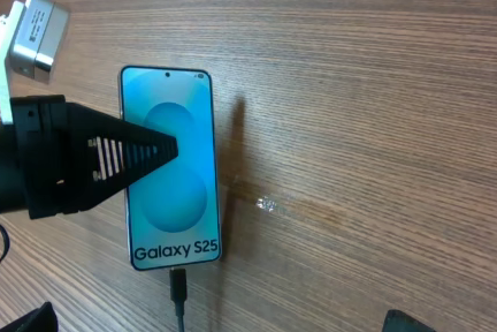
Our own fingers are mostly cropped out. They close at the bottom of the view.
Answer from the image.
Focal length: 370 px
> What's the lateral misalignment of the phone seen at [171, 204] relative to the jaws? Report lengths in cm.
left 3.4
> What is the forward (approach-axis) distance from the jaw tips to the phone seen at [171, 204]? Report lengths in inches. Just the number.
6.6
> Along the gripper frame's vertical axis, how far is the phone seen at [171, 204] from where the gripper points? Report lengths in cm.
down 4.9
